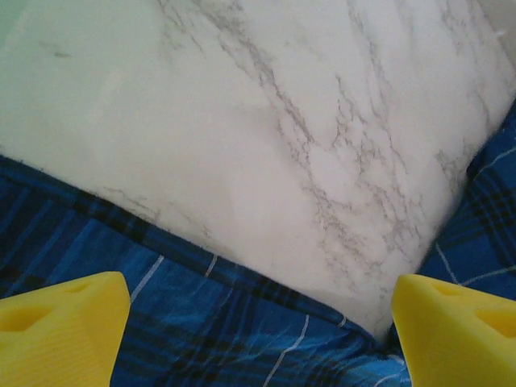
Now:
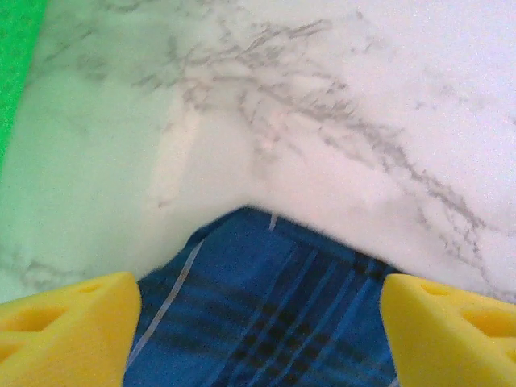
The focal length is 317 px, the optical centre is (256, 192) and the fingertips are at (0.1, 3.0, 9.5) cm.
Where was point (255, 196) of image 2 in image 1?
[159, 76]
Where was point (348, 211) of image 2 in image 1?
[232, 109]
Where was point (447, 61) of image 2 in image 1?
[306, 20]
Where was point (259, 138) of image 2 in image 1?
[168, 24]
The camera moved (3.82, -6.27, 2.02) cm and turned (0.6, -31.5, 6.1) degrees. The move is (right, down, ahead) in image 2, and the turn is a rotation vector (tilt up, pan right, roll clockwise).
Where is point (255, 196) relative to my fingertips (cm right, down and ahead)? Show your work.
Same point in image 1: (159, 76)
Lens distortion: small
With the camera's turn undone = (159, 76) rotated by (-0.6, 31.5, -6.1) degrees = (326, 84)
Parallax in y = 84 − 196 = -112 px
Pixels from centre = 84 − 192 = -108 px
Depth = (focal length × move down − pixels from centre × move ahead) ÷ parallax = (317 × (-6.27) − (-108) × 2.02) ÷ (-112) = (-1987.59 − (-218.16)) ÷ (-112) = -1769.43 ÷ (-112) = 15.8 cm
Right of the camera = (x − centre x) × depth ÷ focal length = (255 − 256) × 15.8 ÷ 317 = 0.0 cm
Down from the camera = (y − centre y) × depth ÷ focal length = (196 − 192) × 15.8 ÷ 317 = 0.2 cm
From the fingertips = (right, down, depth) − fingertips = (0.0, 0.2, 15.8) − (0.1, 3.0, 9.5) = (-0.1, -2.8, 6.3) cm
If I closed now, would that point be between the fingertips? no
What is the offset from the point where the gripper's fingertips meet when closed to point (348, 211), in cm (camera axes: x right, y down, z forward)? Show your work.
Same point in image 1: (232, 109)
Lens distortion: small
With the camera's turn undone = (232, 109) rotated by (-0.6, 31.5, -6.1) degrees = (408, 97)
Parallax in y = 97 − 211 = -114 px
Pixels from centre = 97 − 192 = -95 px
Depth = (focal length × move down − pixels from centre × move ahead) ÷ parallax = (317 × (-6.27) − (-95) × 2.02) ÷ (-114) = (-1987.59 − (-191.9)) ÷ (-114) = -1795.69 ÷ (-114) = 15.8 cm
Right of the camera = (x − centre x) × depth ÷ focal length = (348 − 256) × 15.8 ÷ 317 = 4.6 cm
Down from the camera = (y − centre y) × depth ÷ focal length = (211 − 192) × 15.8 ÷ 317 = 0.9 cm
From the fingertips = (right, down, depth) − fingertips = (4.6, 0.9, 15.8) − (0.1, 3.0, 9.5) = (4.5, -2.1, 6.3) cm
If I closed now, would that point be between the fingertips? no
